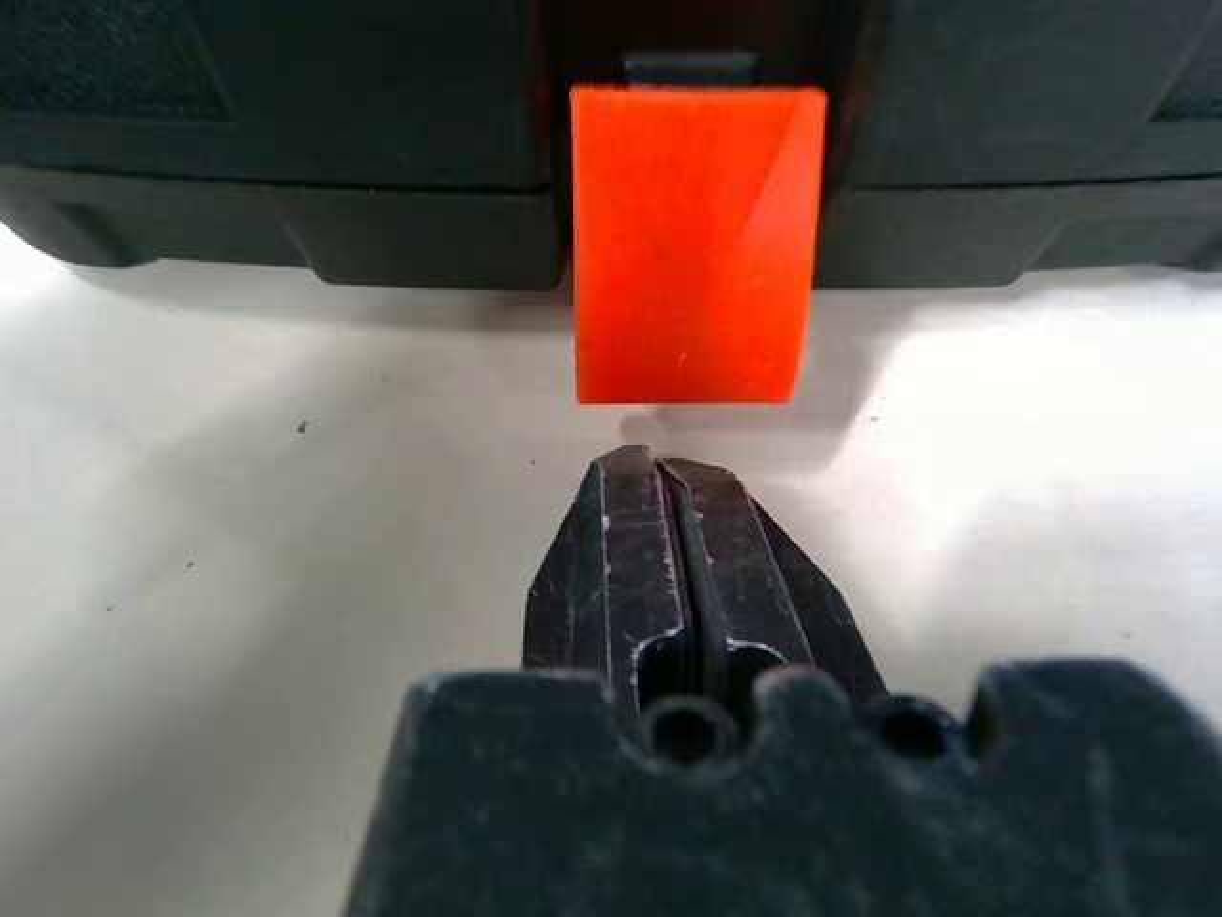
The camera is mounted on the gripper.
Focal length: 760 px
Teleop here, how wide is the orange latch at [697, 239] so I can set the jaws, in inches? 1.0 in.
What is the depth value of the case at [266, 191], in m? 0.097 m.
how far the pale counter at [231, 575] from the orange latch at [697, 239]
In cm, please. 7.6 cm.
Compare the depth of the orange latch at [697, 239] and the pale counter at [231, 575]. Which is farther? The pale counter.
